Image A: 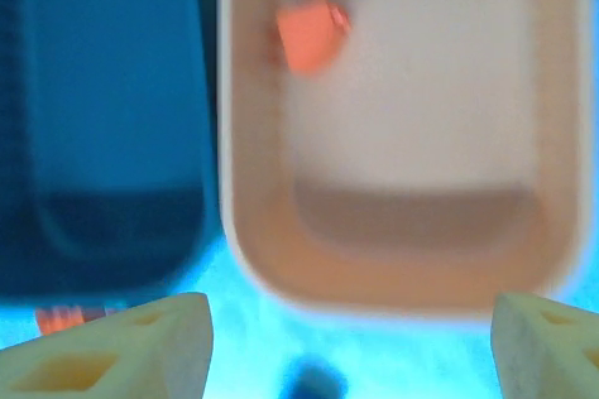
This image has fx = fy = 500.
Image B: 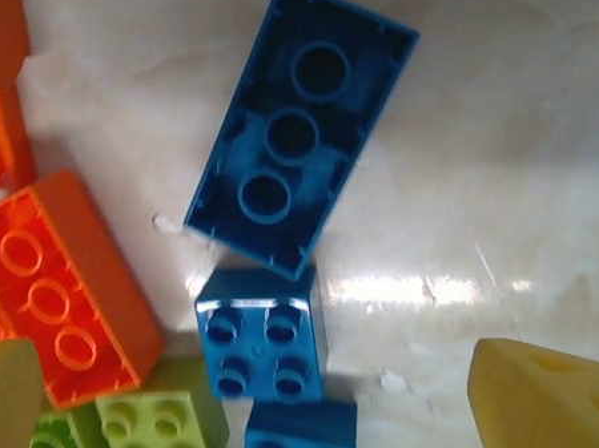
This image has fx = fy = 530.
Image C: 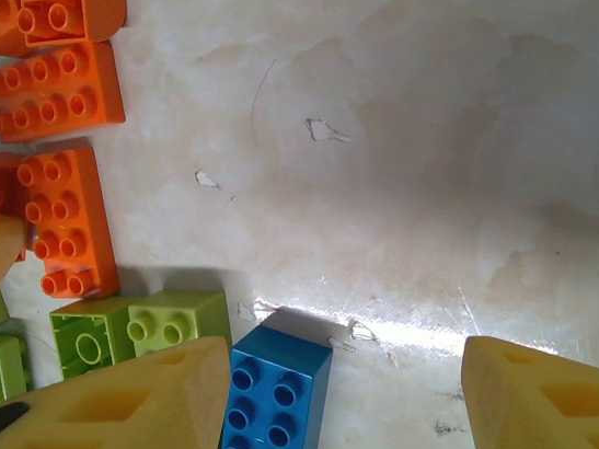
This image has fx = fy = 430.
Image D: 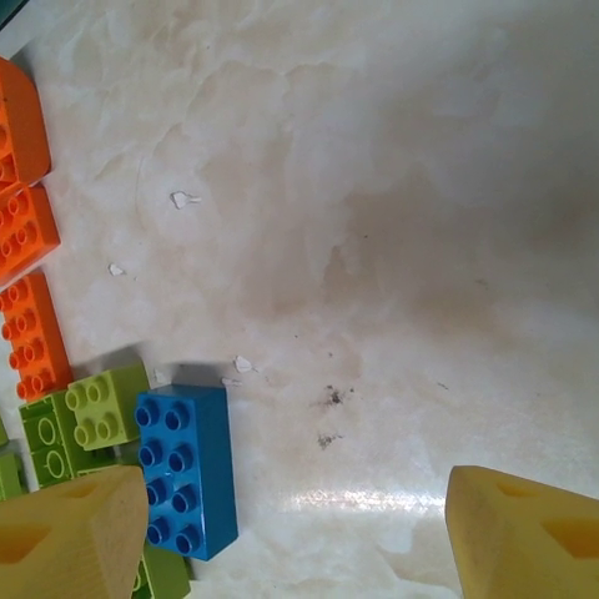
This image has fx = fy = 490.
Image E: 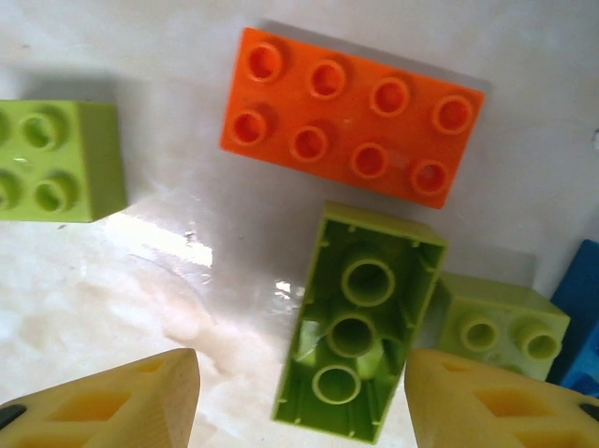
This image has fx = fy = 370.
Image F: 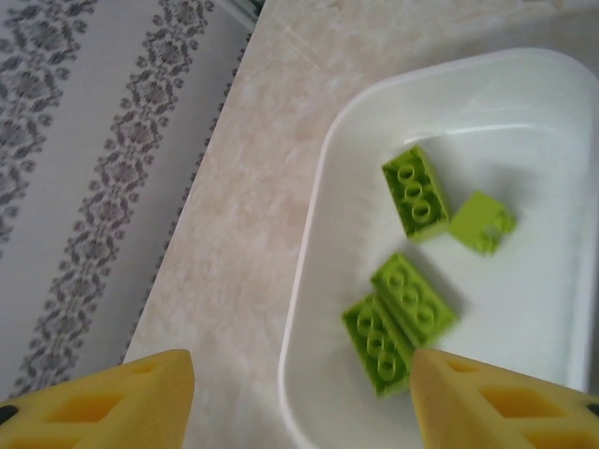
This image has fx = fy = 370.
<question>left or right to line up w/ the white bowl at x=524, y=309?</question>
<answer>Right.</answer>
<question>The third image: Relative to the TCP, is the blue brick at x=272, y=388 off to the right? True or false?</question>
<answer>False.</answer>
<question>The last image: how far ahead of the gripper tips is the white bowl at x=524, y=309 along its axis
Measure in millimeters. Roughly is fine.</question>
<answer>105 millimetres.</answer>
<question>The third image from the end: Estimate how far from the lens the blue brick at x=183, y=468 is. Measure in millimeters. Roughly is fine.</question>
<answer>181 millimetres.</answer>
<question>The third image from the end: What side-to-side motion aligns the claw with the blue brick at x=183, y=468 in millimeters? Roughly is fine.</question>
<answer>Left: 41 millimetres.</answer>
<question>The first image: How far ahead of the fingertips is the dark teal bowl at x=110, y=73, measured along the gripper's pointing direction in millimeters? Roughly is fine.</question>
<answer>228 millimetres.</answer>
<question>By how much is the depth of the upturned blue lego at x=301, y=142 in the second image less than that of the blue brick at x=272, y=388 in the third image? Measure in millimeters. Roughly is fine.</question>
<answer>25 millimetres.</answer>
